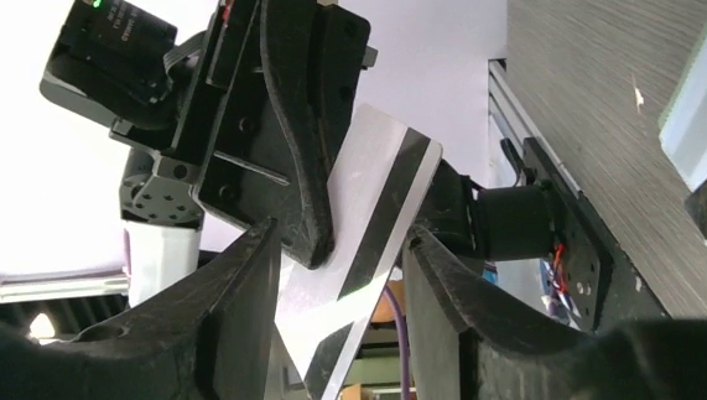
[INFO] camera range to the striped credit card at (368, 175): 6.1 inches
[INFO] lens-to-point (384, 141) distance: 5.9 inches
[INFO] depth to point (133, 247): 15.9 inches
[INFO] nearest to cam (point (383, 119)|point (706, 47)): point (383, 119)
